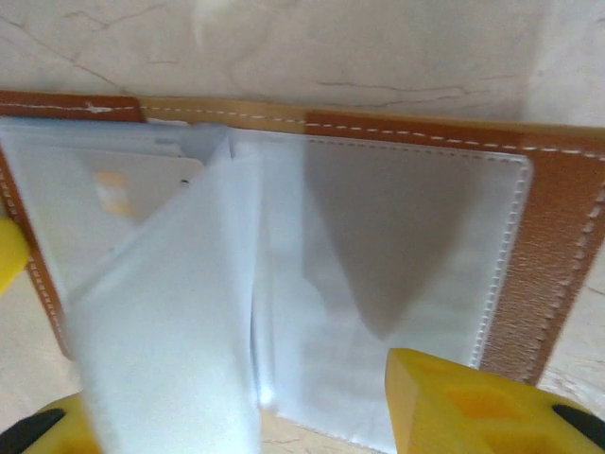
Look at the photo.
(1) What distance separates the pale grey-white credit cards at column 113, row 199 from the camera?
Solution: ~10.3 cm
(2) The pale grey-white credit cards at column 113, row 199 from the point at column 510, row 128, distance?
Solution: ~10.0 cm
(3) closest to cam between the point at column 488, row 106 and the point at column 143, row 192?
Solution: the point at column 488, row 106
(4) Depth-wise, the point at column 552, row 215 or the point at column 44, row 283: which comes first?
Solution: the point at column 552, row 215
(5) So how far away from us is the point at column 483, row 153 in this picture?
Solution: ~7.7 cm
